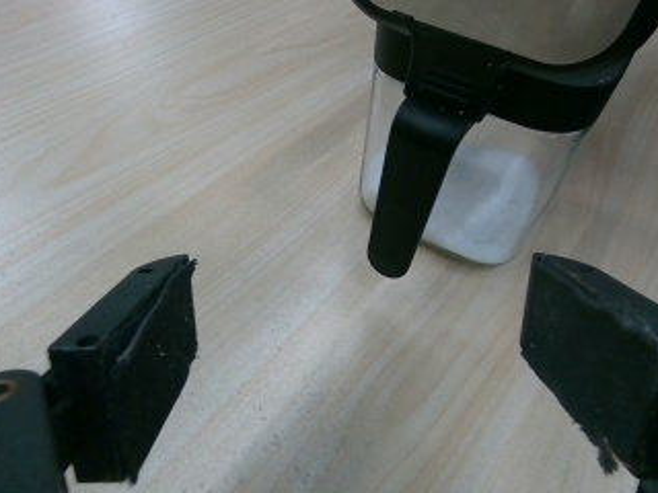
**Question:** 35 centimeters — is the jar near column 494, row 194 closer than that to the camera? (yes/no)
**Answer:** yes

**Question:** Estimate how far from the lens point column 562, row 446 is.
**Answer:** roughly 13.7 centimeters

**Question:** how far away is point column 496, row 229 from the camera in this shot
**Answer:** roughly 16.5 centimeters

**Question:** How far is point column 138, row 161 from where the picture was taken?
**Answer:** roughly 21.4 centimeters

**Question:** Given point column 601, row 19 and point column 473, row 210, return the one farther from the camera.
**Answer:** point column 473, row 210

